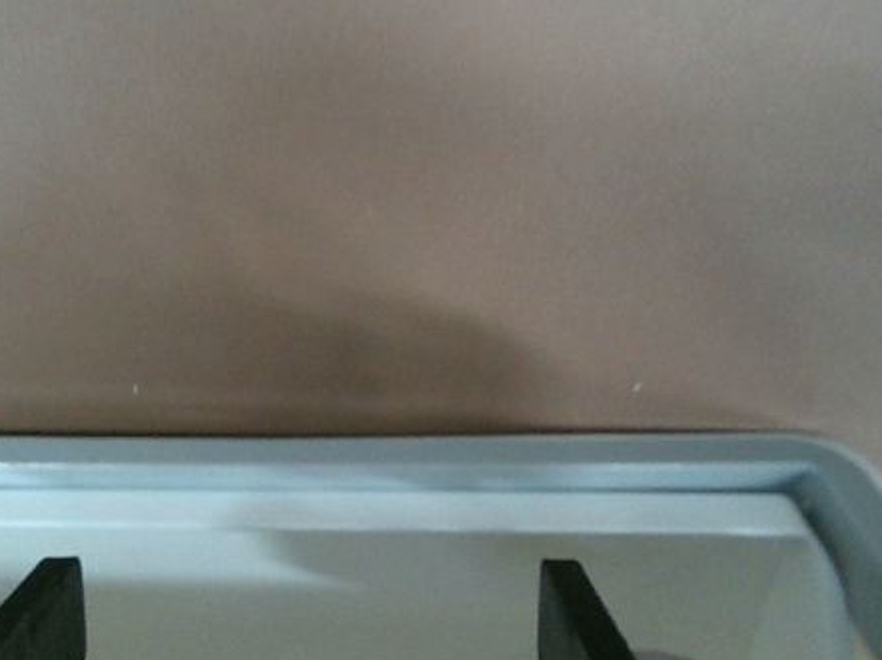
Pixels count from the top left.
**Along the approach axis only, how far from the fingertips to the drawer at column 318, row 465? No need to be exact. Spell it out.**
Two centimetres

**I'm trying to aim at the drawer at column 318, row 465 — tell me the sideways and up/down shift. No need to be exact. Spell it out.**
Right: zero centimetres, up: two centimetres

